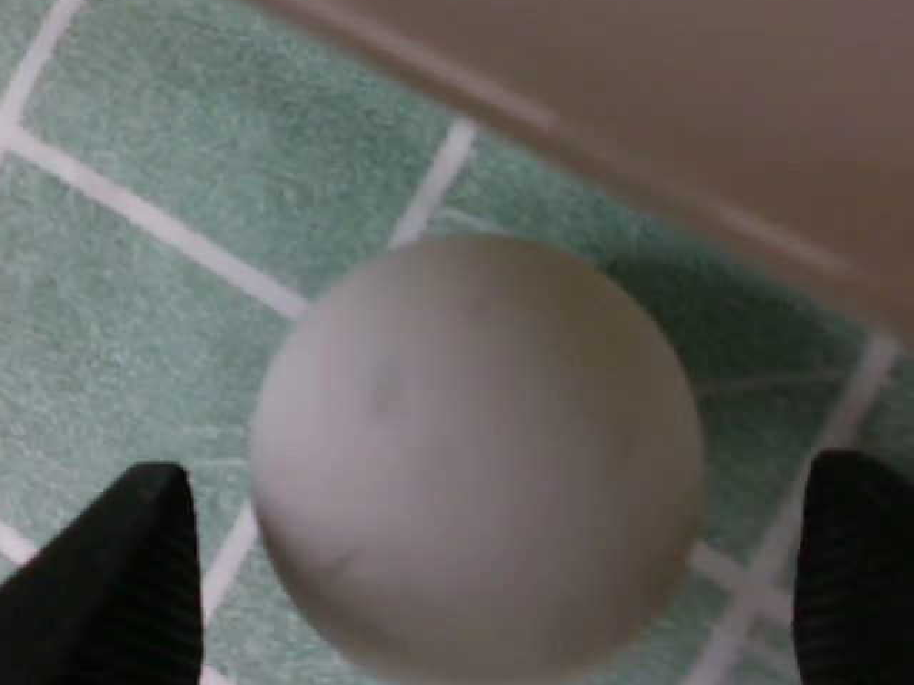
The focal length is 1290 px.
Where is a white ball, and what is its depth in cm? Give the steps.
Pixel: (476, 428)
Opposite edges: (252, 465), (701, 465)
Size in pixels = 701 - 252 = 449 px
Physical size: about 3.8 cm
Distance = focal length * physical size / size in pixels = 1290 * 3.8 / 449 = 10.9 cm
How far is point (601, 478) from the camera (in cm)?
10.4
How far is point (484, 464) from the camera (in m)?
0.10
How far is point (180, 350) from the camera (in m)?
0.15
